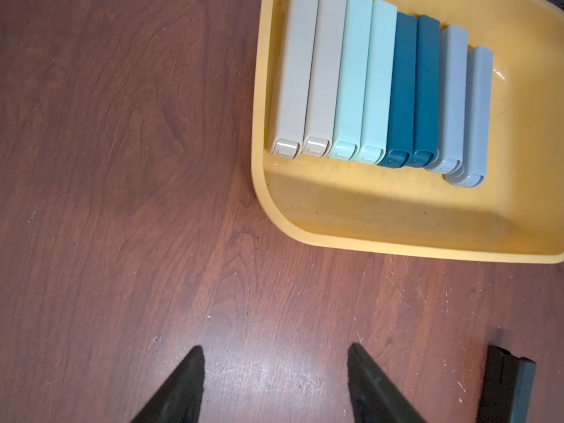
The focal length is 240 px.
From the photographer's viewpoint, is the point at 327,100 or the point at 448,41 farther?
the point at 448,41

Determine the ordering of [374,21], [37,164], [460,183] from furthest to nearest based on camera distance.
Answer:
[460,183], [374,21], [37,164]

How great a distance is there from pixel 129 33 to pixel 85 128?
0.087 meters

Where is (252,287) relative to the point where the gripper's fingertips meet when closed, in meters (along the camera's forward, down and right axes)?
(0.129, 0.016, -0.027)

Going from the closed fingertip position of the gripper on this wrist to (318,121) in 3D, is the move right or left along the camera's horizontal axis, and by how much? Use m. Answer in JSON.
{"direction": "right", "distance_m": 0.033}

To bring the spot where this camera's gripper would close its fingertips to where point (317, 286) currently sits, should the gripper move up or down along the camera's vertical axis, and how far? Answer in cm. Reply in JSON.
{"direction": "down", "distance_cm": 2.1}

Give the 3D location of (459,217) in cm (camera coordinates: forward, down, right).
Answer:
(29.3, 0.7, 21.9)

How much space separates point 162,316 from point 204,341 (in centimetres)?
4.2

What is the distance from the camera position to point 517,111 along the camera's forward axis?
324 mm

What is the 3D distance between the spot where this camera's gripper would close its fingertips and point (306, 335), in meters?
0.158

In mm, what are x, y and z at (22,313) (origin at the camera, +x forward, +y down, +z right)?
(175, 72, -196)

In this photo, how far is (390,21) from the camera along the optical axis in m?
0.236

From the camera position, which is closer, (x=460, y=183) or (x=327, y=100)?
(x=327, y=100)

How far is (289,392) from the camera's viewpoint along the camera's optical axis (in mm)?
229

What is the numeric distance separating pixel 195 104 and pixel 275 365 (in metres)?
0.242

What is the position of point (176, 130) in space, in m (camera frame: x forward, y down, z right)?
(0.211, -0.067, -0.094)

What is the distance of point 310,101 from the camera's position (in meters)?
0.210

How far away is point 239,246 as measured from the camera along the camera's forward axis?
0.728 feet

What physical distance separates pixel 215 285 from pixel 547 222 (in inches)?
16.08

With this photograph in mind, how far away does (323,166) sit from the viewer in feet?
0.806

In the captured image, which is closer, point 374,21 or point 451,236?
point 374,21

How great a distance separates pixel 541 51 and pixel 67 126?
52.6 centimetres

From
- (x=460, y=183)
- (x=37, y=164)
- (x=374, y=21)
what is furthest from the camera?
(x=460, y=183)

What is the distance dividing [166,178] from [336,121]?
0.522ft

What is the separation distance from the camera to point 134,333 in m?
0.195

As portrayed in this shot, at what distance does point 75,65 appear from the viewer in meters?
0.193

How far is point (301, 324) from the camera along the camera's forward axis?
23.5 cm
